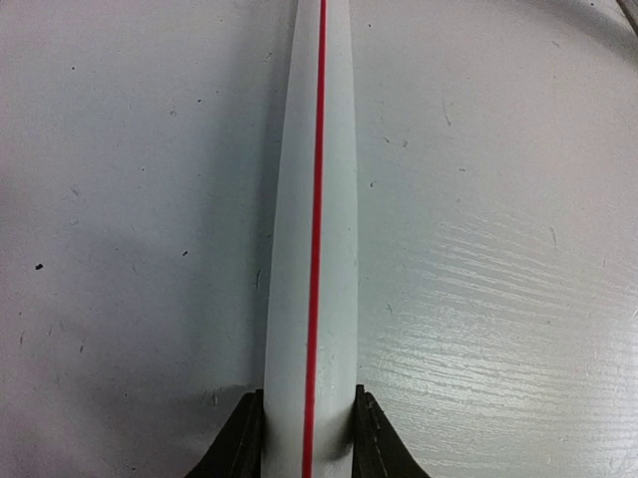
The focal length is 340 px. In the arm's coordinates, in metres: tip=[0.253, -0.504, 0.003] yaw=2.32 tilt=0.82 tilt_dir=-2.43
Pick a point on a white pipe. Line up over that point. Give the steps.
White pipe: at (289, 309)
Spot straight below the gripper: (311, 402)
Gap right in the picture ~ -0.007 m
Gap up in the picture ~ 0.029 m
Picture right, in the arm's axes = (cos(yaw), sin(yaw)) = (cos(2.32), sin(2.32)) = (-0.681, 0.732)
Picture up, in the arm's axes = (-sin(yaw), cos(yaw)) = (-0.732, -0.681)
Move = gap right * picture right + gap up * picture up = -0.007 * (-0.681, 0.732) + 0.029 * (-0.732, -0.681) = (-0.016, -0.025) m
New position = tip + move = (0.253, -0.504) + (-0.016, -0.025) = (0.237, -0.529) m
Distance to move = sqrt((-0.016)**2 + (-0.025)**2) = 0.030 m
Lined up already (within 0.02 m)? 0.030 >= 0.02, so no
